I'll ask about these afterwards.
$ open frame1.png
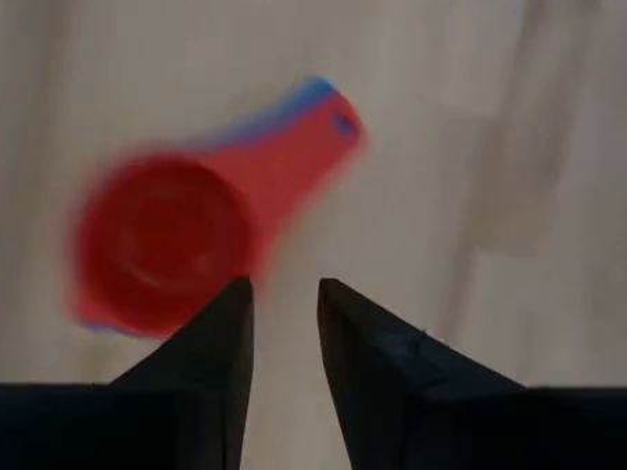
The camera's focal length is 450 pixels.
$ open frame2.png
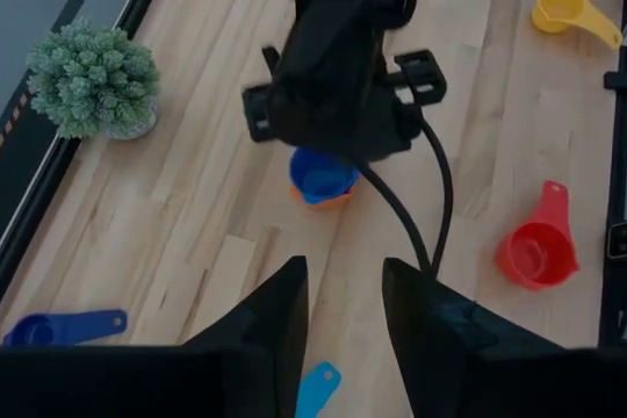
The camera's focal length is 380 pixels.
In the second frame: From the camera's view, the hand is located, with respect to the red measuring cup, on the left.
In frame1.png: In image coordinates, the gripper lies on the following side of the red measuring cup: right.
